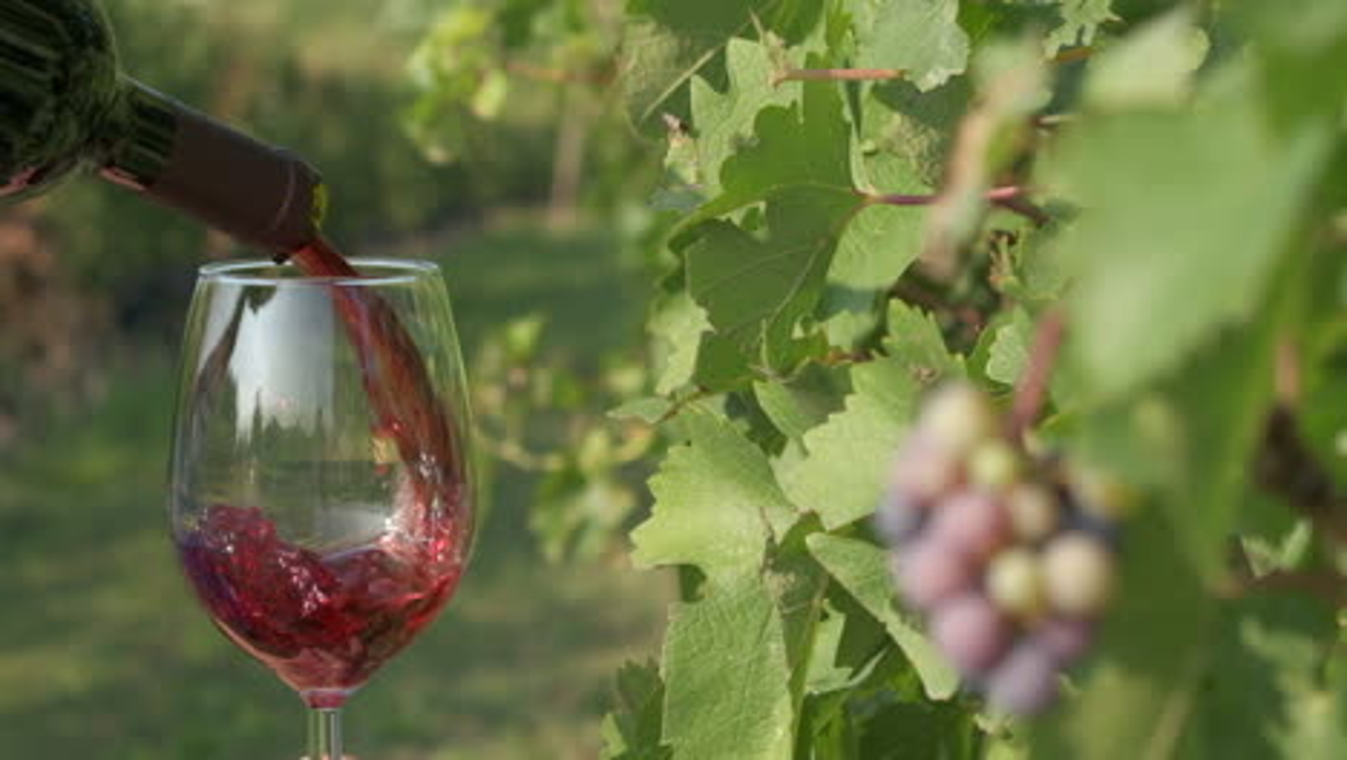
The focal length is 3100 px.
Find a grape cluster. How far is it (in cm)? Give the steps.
Location: (997, 551)
Edge pixels: (936, 392), (1054, 698)
Size in the image = √((1054 − 936)² + (698 − 392)²) = 328 px
True size ≈ 6.5 cm
Depth = focal length × true size / size in the image = 3100 × 6.5 / 328 = 61.4 cm
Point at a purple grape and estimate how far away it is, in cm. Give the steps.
Location: (1023, 680)
Edge pixels: (994, 706), (1051, 657)
Size in the image = √((1051 − 994)² + (706 − 657)²) = 75 px
True size ≈ 1.5 cm
Depth = focal length × true size / size in the image = 3100 × 1.5 / 75 = 62.0 cm
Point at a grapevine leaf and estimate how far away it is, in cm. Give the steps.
Location: (1169, 220)
Edge pixels: (1083, 381), (1253, 107)
Size in the image = √((1253 − 1083)² + (381 − 107)²) = 322 px
True size ≈ 6.1 cm
Depth = focal length × true size / size in the image = 3100 × 6.1 / 322 = 58.7 cm
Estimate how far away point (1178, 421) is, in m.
0.60
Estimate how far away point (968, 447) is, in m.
0.61
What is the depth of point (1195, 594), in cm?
65.0
